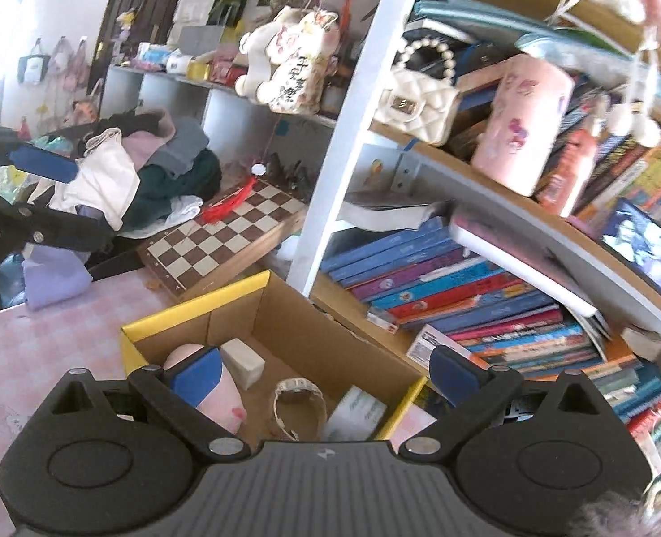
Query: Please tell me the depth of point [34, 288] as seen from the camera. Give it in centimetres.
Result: 32.8 centimetres.
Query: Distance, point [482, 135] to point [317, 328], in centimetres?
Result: 31.5 centimetres.
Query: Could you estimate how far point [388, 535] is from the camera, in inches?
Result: 1.3 inches.
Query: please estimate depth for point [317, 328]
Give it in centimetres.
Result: 40.4 centimetres.
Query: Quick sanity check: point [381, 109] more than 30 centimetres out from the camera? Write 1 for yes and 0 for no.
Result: 1
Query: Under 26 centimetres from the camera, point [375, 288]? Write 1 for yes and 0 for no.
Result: 0
